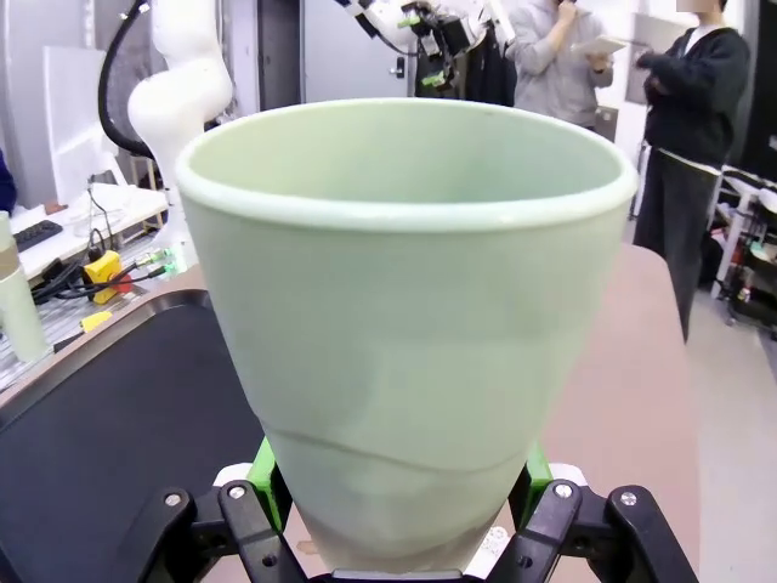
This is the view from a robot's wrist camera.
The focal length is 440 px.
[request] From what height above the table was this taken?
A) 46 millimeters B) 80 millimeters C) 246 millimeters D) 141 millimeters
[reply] C)
